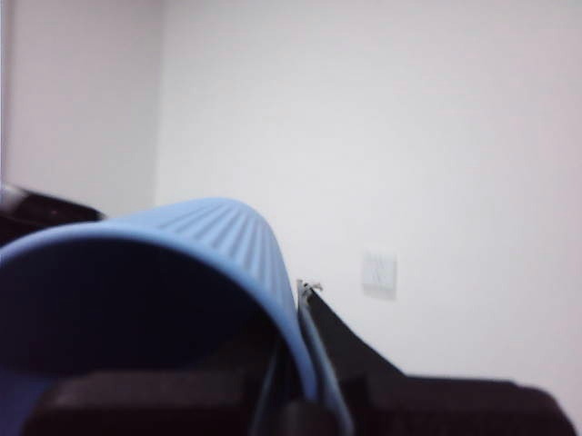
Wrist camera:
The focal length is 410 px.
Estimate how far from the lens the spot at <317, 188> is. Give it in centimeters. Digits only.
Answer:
108.6
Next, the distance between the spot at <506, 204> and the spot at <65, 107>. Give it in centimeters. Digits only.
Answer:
120.5
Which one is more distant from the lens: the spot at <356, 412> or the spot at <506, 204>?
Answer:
spot at <506, 204>
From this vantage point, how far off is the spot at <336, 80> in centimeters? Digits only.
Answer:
107.6
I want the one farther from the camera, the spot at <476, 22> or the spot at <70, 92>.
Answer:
spot at <70, 92>
